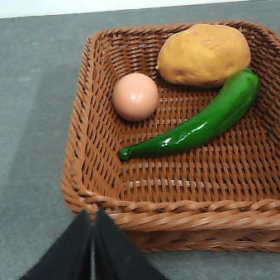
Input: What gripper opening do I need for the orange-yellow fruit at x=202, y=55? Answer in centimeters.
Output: 6.4cm
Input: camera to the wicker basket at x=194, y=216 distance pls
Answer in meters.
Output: 0.193m
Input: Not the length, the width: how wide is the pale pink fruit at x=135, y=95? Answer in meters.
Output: 0.044m
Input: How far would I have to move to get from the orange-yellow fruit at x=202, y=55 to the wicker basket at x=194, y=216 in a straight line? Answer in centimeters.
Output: 21.3cm
